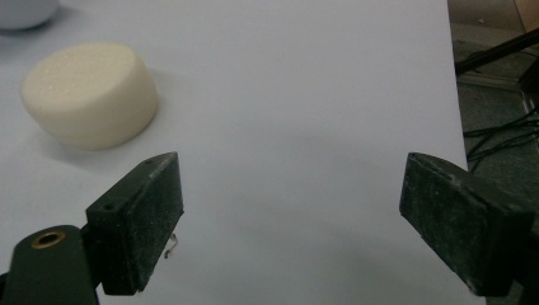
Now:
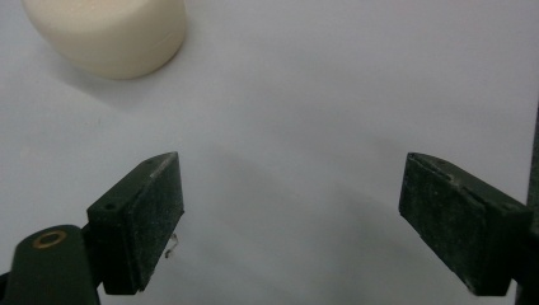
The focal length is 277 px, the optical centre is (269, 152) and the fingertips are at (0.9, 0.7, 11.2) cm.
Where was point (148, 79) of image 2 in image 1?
[125, 145]
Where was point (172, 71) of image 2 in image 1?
[146, 136]
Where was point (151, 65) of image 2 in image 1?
[128, 133]
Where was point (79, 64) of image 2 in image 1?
[65, 139]
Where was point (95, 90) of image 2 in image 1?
[78, 161]
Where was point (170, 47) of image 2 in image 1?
[144, 117]
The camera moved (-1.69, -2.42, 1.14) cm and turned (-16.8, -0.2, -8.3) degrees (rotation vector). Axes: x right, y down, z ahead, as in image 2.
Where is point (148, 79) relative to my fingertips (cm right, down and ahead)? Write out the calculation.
In image 1: (125, 145)
Lens distortion: small
Without the rotation = (125, 145) rotated by (16.8, 0.2, 8.3) degrees = (126, 38)
Disparity in y = 38 - 79 = -41 px
Pixels from centre = 38 - 152 = -114 px
Depth = (focal length · move down - pixels from centre · move ahead) / disparity = (277 · (-2.42) - (-114) · 1.14) / (-41) = (-670.34 - (-129.96)) / (-41) = -540.38 / (-41) = 13.2 cm
Right of the camera = (x - centre x) · depth / focal length = (148 - 269) · 13.2 / 277 = -5.8 cm
Down from the camera = (y - centre y) · depth / focal length = (79 - 152) · 13.2 / 277 = -3.5 cm
From the fingertips = (right, down, depth) - fingertips = (-5.8, -3.5, 13.2) - (0.9, 0.7, 11.2) = (-6.7, -4.2, 2.0) cm
Would closing now pinch that exact spot? no
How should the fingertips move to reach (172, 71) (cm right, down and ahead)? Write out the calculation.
In image 1: (146, 136)
Lens distortion: small
Without the rotation = (146, 136) rotated by (16.8, 0.2, 8.3) degrees = (148, 31)
Disparity in y = 31 - 71 = -40 px
Pixels from centre = 31 - 152 = -121 px
Depth = (focal length · move down - pixels from centre · move ahead) / disparity = (277 · (-2.42) - (-121) · 1.14) / (-40) = (-670.34 - (-137.94)) / (-40) = -532.4 / (-40) = 13.3 cm
Right of the camera = (x - centre x) · depth / focal length = (172 - 269) · 13.3 / 277 = -4.7 cm
Down from the camera = (y - centre y) · depth / focal length = (71 - 152) · 13.3 / 277 = -3.9 cm
From the fingertips = (right, down, depth) - fingertips = (-4.7, -3.9, 13.3) - (0.9, 0.7, 11.2) = (-5.6, -4.6, 2.1) cm
Would closing now pinch that exact spot? no
